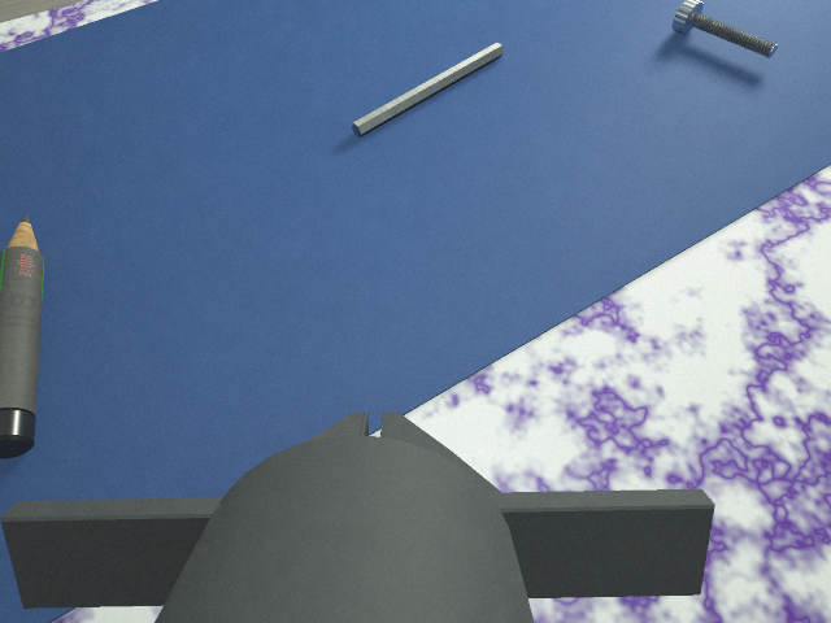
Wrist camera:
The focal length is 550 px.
How far from the camera would you say the driver bit at 426,90 is? Reply in plain English.
Answer: I'd say 24.1 centimetres.
Distance between end-effector fingertips and the bolt at 716,29? Reply in plain English.
Answer: About 23.7 centimetres from the bolt at 716,29.
Guess how far the marker at 20,339 is from the lens. Reply in plain English.
Answer: 17.2 centimetres from the camera.
how far to strafe and how far to raise or lower to aim at the driver bit at 426,90
Reply in plain English.
Answer: Translate 1.7 centimetres right and 10.0 centimetres up.
find the forward offset of pixel 259,377 from the fingertips along the gripper's axis
Reply in plain English.
Answer: Close to 2.3 centimetres.
Give me the in-plane correction for aiming the gripper at the marker at 20,339. Reply in plain English.
Answer: Approximately 11.2 centimetres left and 1.8 centimetres up.
Along the approach axis only, how far from the fingertips to pixel 753,143? Reply in plain English.
Answer: 8.8 centimetres.
Determine the lateral and vertical displacement of the end effector required to align it with pixel 259,377 in the gripper frame. Reply in plain English.
Answer: About 3.8 centimetres left and 0.7 centimetres up.
